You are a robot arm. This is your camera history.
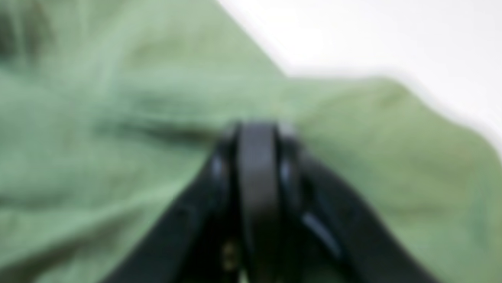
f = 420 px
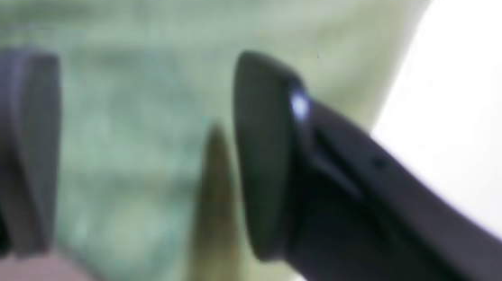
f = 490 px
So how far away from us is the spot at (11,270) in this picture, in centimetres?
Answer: 15.7
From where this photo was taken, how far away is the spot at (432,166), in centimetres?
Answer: 17.5
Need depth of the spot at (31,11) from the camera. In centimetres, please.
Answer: 16.6
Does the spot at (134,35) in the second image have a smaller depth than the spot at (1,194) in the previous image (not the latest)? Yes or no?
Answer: yes
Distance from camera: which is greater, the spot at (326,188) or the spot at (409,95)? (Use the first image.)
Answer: spot at (409,95)
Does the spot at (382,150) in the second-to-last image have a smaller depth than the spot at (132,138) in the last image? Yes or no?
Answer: no
